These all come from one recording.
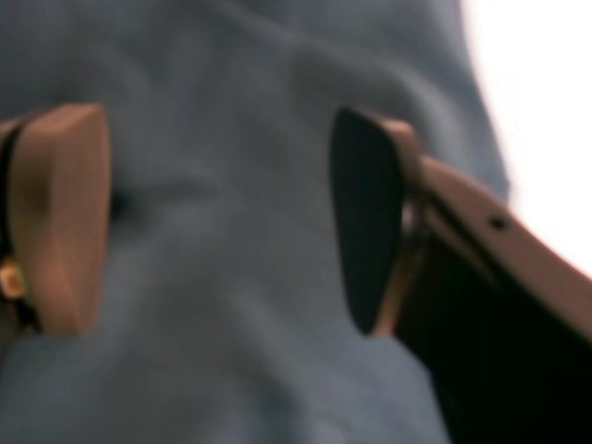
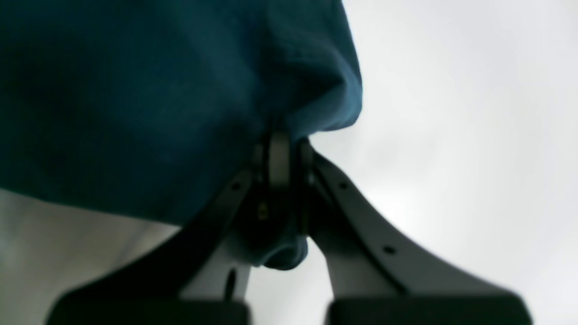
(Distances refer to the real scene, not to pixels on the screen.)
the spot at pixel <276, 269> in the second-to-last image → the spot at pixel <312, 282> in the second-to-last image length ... 0.7 inches.
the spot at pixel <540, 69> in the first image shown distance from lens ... 11.3 inches.
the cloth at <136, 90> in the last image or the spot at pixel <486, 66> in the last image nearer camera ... The cloth at <136, 90> in the last image.
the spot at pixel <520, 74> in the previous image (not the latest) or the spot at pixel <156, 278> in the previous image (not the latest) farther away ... The spot at pixel <520, 74> in the previous image (not the latest).
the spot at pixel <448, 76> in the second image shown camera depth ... 7.5 inches.
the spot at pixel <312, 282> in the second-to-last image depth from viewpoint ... 9.8 inches.
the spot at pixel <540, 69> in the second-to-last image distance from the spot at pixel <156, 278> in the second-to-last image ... 8.5 inches.
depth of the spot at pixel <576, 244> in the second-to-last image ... 11.6 inches.
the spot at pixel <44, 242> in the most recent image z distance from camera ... 5.5 inches.
